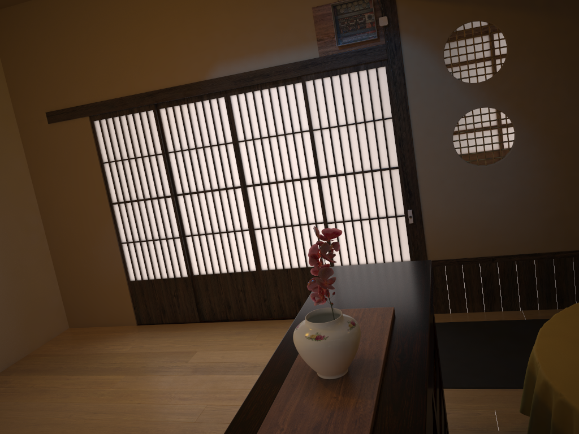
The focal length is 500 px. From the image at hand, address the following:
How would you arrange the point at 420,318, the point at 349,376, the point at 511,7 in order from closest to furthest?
1. the point at 349,376
2. the point at 420,318
3. the point at 511,7

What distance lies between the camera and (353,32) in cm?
368

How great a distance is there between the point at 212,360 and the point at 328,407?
2.73 m

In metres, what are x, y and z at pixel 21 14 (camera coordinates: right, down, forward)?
(-2.37, -1.66, 4.44)

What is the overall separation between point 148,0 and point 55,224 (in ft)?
7.47

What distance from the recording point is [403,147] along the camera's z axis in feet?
12.3

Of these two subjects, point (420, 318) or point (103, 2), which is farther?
point (103, 2)

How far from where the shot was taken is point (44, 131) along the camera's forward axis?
4.63m

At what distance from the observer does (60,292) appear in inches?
196

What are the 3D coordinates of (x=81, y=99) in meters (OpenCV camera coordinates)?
(-1.85, -0.92, 4.45)

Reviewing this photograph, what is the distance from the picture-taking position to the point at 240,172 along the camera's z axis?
166 inches

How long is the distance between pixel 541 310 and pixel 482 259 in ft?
1.86

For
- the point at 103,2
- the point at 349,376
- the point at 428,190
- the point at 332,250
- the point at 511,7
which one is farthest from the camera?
the point at 103,2

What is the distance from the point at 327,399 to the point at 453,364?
86.4 inches

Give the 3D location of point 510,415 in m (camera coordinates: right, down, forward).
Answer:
(1.16, 1.11, 2.62)

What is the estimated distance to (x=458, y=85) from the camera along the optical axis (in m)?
3.57

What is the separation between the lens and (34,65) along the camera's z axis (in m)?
4.51

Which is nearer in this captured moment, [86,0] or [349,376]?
[349,376]

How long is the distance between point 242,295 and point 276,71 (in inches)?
77.1

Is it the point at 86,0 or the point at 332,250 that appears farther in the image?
the point at 86,0

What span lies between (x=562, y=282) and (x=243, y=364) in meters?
2.40

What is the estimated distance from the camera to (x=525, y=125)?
3.51 meters

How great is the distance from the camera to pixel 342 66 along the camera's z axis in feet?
12.3
